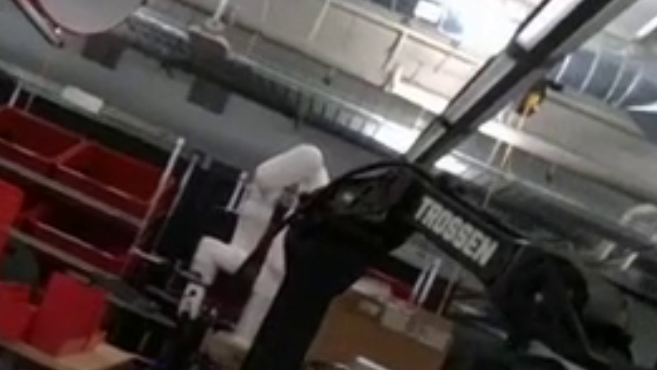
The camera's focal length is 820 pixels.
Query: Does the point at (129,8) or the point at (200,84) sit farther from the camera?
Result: point at (200,84)
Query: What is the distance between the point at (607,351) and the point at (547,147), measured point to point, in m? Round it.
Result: 4.3
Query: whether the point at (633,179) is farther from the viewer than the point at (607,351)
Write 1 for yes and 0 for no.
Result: 1
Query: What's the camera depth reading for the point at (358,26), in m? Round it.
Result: 4.7
